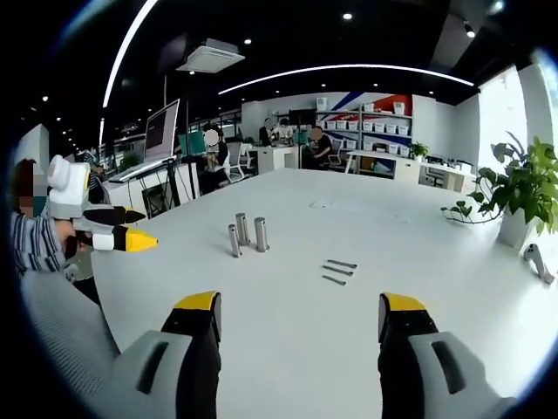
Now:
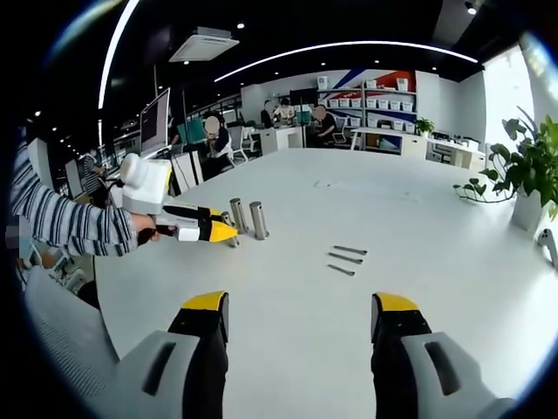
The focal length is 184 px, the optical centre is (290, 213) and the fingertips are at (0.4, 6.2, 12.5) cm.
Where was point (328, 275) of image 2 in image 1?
[322, 285]
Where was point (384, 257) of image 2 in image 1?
[372, 270]
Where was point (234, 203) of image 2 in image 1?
[239, 217]
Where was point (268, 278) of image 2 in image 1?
[268, 285]
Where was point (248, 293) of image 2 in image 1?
[246, 300]
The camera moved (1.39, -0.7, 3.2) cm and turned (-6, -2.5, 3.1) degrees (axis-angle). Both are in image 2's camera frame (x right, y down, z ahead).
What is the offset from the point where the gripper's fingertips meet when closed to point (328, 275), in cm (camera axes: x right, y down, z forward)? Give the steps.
Same point in image 1: (322, 285)
Lens distortion: too large to triangulate
Estimated depth: about 23.2 cm
Right of the camera: about 5.1 cm
Down from the camera: about 8.3 cm
Offset = (right, down, depth) - fingertips = (5.1, 8.3, 23.2) - (0.4, 6.2, 12.5) = (4.7, 2.1, 10.7) cm
Is that point where the fingertips would close? no
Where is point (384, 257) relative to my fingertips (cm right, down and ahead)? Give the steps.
Same point in image 1: (372, 270)
Lens distortion: too large to triangulate
Estimated depth: about 24.6 cm
Right of the camera: about 14.0 cm
Down from the camera: about 6.5 cm
Offset = (right, down, depth) - fingertips = (14.0, 6.5, 24.6) - (0.4, 6.2, 12.5) = (13.6, 0.3, 12.1) cm
Is that point where the fingertips would close? no
